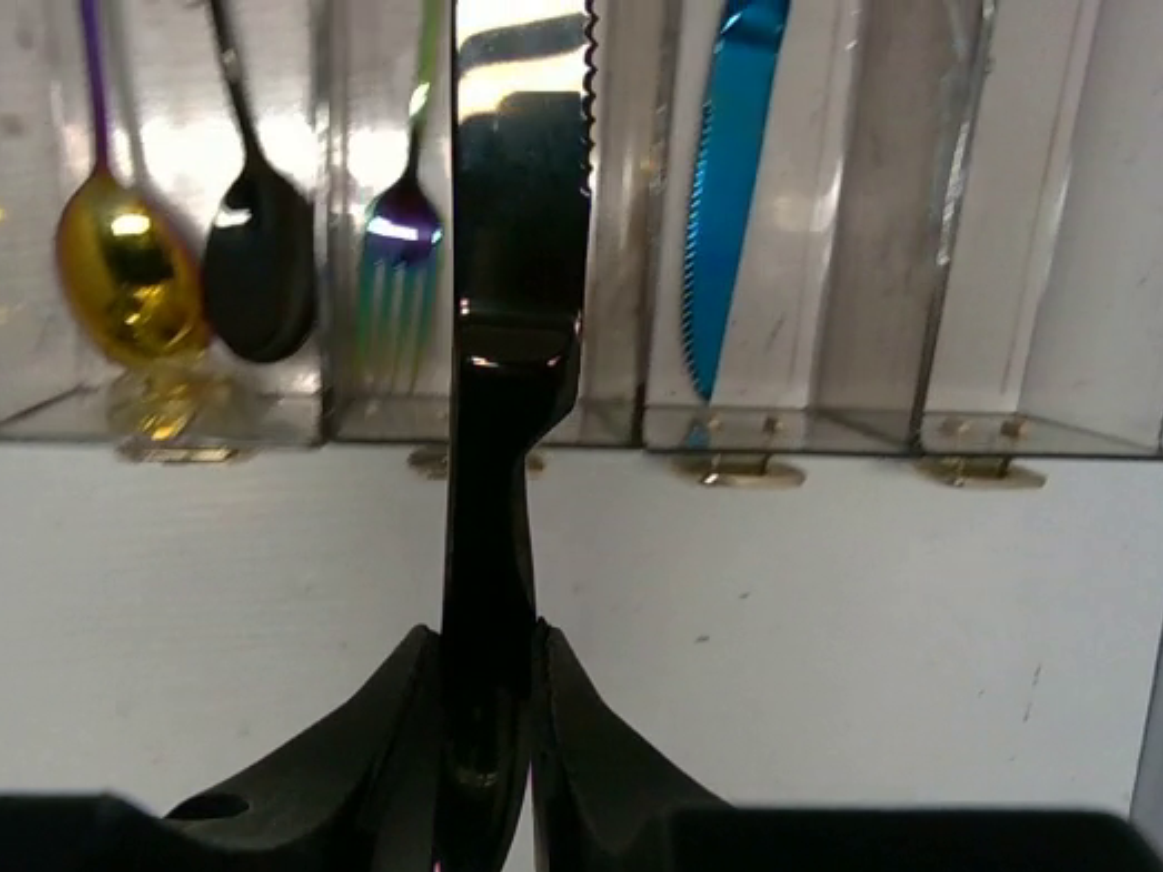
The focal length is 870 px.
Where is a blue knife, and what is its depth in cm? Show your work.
Location: (710, 294)
Opposite edges: (693, 191), (750, 201)
Size in pixels = √((750 − 693)² + (201 − 191)²) = 58 px
True size ≈ 1.8 cm
Distance from the camera = focal length × true size ÷ size in pixels = 870 × 1.8 ÷ 58 = 27.0 cm
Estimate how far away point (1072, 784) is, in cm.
36.9
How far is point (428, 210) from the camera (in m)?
0.255
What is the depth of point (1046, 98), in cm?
27.7
